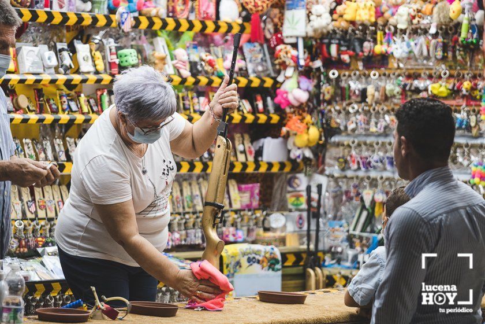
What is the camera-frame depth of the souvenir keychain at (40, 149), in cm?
880.5
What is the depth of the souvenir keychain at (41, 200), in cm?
884.4
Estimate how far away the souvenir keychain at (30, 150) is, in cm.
869.1
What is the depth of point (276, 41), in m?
10.24
